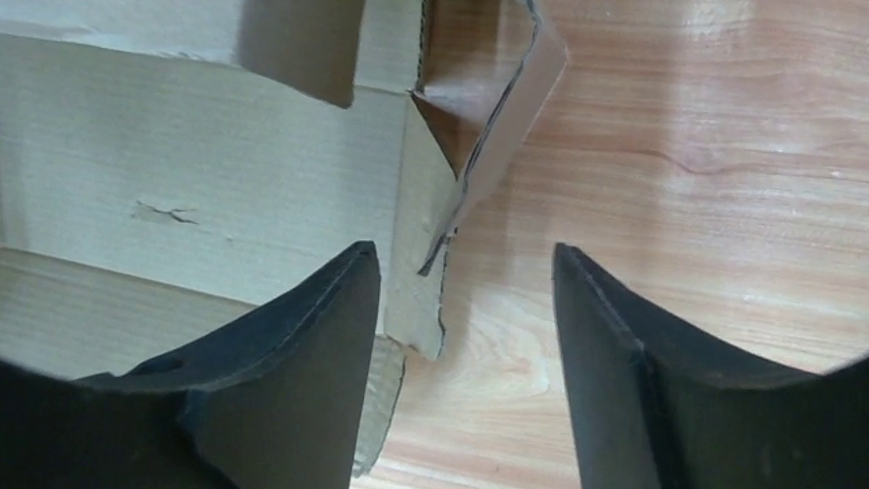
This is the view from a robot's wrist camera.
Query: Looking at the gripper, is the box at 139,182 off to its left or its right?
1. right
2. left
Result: 2.
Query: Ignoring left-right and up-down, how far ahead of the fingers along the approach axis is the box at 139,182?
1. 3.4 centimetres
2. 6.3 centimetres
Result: 2.
